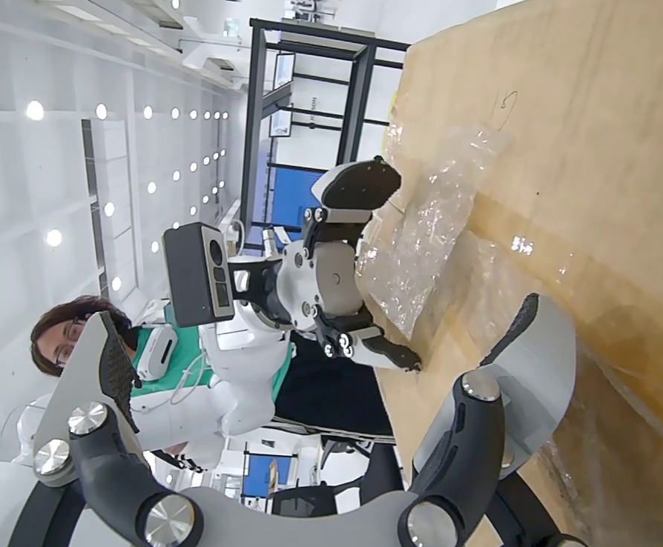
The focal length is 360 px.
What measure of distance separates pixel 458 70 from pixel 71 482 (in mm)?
238

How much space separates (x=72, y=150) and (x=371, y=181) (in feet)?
16.564

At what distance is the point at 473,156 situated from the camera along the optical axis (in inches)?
6.99

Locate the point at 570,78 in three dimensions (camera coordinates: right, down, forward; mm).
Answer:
(83, -68, 124)

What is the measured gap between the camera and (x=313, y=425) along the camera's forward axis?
1200mm

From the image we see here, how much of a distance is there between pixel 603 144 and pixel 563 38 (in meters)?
0.050

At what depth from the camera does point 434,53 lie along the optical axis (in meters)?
0.231

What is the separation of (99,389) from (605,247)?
0.476 feet

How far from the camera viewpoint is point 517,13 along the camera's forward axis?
0.498 feet

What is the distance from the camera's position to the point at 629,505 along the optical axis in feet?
0.272

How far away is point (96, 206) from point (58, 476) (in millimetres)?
5361

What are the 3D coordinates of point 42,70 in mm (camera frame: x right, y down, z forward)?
(-3028, -2120, 3472)

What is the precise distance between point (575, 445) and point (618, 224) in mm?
65

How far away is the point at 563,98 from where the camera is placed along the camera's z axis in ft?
0.412

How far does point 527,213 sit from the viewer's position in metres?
0.135

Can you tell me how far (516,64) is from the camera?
150 mm

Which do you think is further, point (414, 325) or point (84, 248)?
point (84, 248)

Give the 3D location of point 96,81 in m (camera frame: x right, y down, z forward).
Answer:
(-2.916, -2.363, 4.197)

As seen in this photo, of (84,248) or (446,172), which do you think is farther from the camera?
(84,248)

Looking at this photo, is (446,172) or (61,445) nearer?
(61,445)

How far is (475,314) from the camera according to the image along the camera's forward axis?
0.160 m

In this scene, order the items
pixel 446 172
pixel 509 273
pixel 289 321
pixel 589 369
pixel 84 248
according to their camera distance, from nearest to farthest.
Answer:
pixel 589 369 < pixel 509 273 < pixel 446 172 < pixel 289 321 < pixel 84 248

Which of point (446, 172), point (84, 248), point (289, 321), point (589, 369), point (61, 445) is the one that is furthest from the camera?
point (84, 248)
